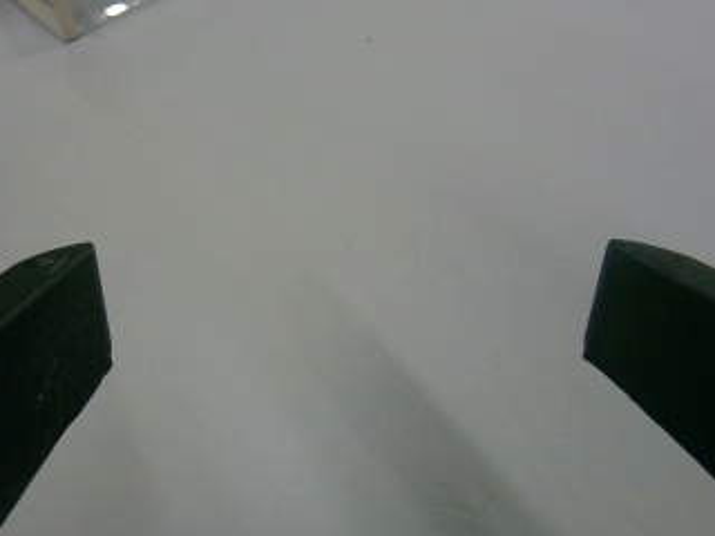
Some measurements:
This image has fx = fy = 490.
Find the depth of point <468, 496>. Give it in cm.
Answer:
About 14.5 cm from the camera.
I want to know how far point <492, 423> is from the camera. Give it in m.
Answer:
Its depth is about 0.156 m.
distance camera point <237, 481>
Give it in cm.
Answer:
14.9 cm or so.
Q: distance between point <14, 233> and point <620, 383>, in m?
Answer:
It's about 0.243 m.
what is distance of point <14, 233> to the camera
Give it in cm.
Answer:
Somewhere near 21.3 cm.
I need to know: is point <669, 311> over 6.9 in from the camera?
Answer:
No.
